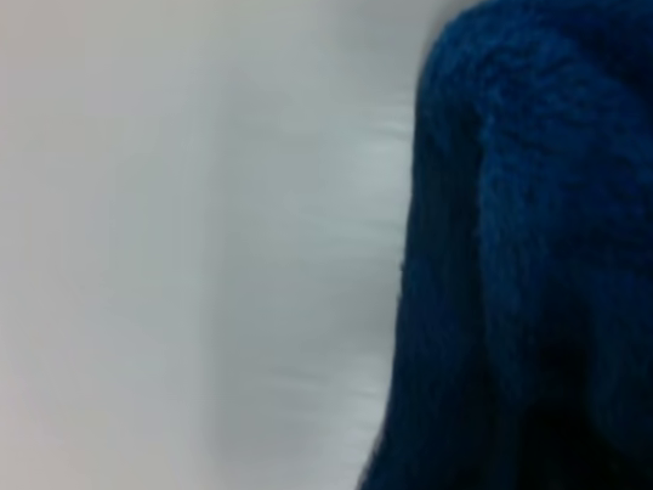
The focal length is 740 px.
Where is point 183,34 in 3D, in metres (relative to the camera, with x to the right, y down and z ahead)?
(-0.024, -0.035, 0.126)

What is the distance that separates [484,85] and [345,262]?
0.039m

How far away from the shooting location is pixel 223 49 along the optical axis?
4.94 inches

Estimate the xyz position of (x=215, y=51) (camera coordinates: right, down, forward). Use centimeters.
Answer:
(-1.9, -3.3, 12.6)

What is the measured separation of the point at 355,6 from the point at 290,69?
0.015 m

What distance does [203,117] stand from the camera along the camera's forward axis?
0.129 m

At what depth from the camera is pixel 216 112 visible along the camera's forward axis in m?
0.128

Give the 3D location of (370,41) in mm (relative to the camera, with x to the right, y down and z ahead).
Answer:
(7, -34, 124)

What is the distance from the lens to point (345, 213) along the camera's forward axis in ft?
0.432

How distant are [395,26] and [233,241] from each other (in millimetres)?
47

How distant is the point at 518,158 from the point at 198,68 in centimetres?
5.5

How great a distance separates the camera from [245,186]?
13.1cm

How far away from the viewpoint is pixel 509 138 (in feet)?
0.389

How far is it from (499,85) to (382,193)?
1.04 inches

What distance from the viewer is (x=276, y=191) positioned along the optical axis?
13.1cm

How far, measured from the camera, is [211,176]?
0.131 metres

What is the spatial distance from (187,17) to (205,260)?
43 mm

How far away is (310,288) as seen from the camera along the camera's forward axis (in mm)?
136
